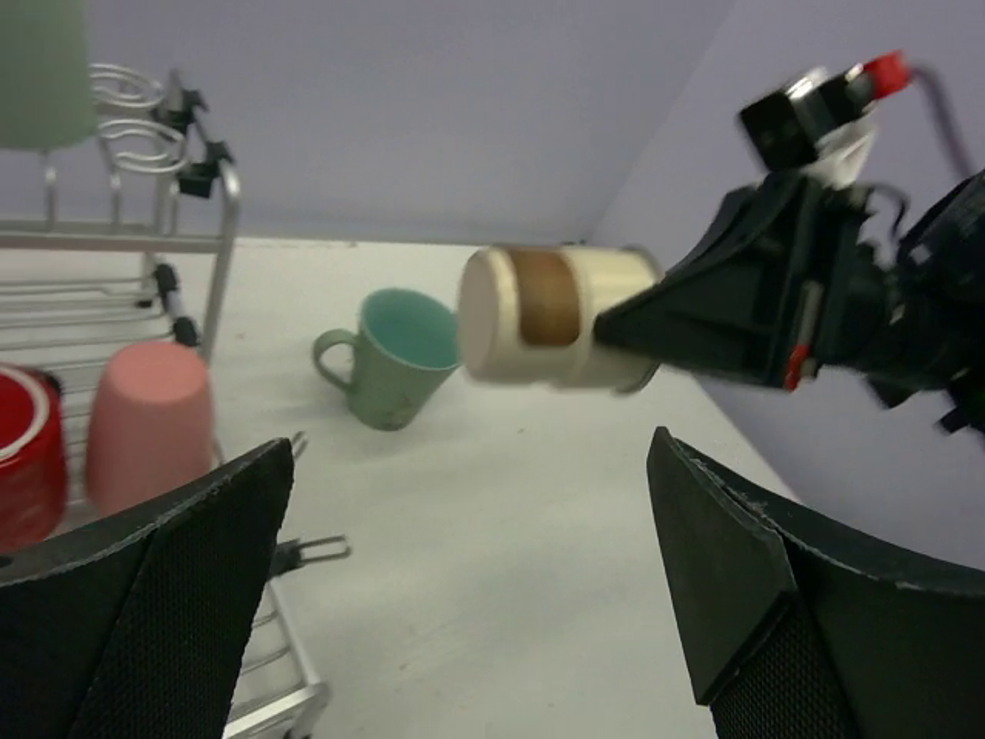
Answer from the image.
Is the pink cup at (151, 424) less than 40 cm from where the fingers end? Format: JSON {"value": true}
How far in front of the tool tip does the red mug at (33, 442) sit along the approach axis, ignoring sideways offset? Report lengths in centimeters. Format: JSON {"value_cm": 10.0}
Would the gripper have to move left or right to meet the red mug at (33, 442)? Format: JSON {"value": "left"}
